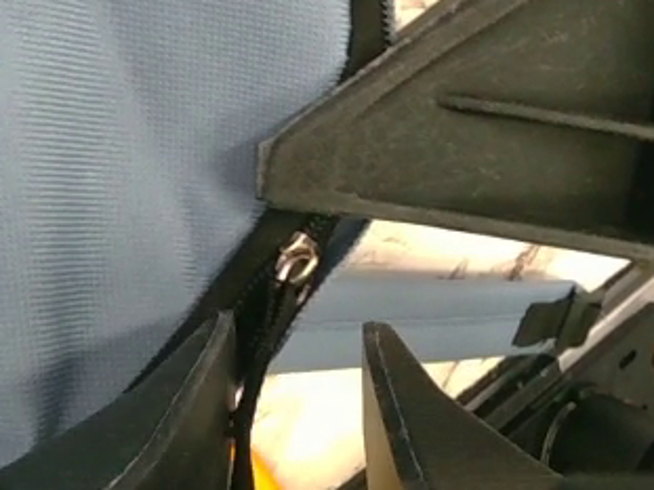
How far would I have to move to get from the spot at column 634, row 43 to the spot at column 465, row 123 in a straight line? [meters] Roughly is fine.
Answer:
0.04 meters
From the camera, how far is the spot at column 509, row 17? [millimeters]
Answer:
152 millimeters
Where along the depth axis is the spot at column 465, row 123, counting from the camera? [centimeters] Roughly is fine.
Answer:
16 centimeters
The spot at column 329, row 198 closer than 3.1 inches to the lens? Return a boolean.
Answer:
False
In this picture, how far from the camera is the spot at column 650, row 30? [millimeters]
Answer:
158 millimeters
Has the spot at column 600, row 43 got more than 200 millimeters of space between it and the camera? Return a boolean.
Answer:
False
